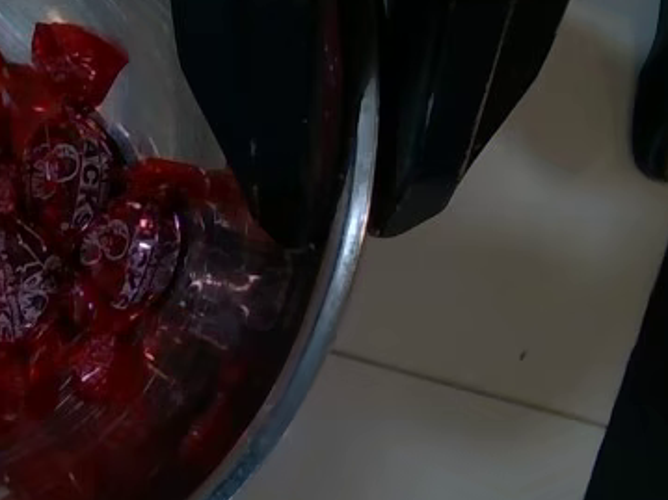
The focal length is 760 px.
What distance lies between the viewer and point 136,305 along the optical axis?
5.80 inches

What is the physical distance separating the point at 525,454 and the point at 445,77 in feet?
1.931

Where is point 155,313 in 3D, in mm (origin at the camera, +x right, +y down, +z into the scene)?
(-35, 12, 145)

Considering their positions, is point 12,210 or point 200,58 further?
point 12,210

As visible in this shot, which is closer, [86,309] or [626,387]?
[86,309]

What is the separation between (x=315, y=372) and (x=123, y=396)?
7.0 centimetres

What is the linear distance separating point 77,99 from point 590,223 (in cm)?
52.5

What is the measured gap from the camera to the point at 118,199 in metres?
0.153

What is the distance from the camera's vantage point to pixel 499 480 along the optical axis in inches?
24.15

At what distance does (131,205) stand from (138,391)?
0.123 feet

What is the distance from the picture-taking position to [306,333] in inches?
3.49

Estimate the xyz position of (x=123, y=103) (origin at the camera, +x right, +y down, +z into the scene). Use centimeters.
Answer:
(-4.2, -2.9, 14.8)

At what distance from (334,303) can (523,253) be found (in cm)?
54.6

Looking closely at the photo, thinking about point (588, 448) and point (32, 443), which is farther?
point (588, 448)

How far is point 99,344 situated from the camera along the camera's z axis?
5.84 inches

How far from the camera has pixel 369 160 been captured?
8.2 cm

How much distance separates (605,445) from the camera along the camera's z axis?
61.9 cm

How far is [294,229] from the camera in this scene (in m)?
0.087

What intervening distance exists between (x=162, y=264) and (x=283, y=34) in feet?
0.268

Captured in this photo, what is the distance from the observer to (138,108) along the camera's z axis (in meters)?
0.148

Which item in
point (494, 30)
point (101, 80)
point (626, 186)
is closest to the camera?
point (494, 30)

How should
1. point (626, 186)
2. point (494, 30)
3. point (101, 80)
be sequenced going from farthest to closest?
point (626, 186) > point (101, 80) > point (494, 30)

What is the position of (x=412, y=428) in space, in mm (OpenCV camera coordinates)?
(63, 146, 616)
